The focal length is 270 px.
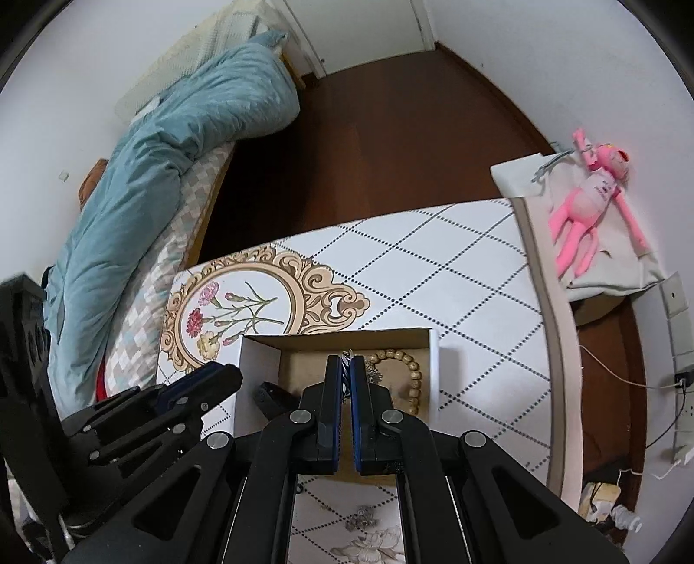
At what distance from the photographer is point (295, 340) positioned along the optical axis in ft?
0.803

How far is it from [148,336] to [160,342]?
0.147 ft

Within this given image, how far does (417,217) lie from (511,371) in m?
0.203

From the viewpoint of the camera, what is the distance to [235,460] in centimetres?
6.0

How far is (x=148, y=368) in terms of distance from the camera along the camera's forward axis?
406 millimetres

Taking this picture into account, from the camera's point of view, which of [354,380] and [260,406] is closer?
[354,380]

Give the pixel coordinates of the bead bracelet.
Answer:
(405, 373)

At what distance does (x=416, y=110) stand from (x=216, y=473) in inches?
54.67

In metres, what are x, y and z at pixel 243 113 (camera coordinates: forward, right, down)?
(0.648, -0.314, -0.563)

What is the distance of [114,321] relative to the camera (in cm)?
42.4

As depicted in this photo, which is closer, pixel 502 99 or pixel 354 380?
pixel 354 380

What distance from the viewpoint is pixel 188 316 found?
15.45 inches

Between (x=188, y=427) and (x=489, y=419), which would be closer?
(x=188, y=427)

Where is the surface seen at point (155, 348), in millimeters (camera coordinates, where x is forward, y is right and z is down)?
(424, -373, 104)

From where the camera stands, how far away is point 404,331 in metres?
0.199

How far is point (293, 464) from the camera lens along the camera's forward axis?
0.062 metres

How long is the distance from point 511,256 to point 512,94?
109.2 cm

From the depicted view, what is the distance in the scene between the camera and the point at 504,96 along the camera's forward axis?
806mm
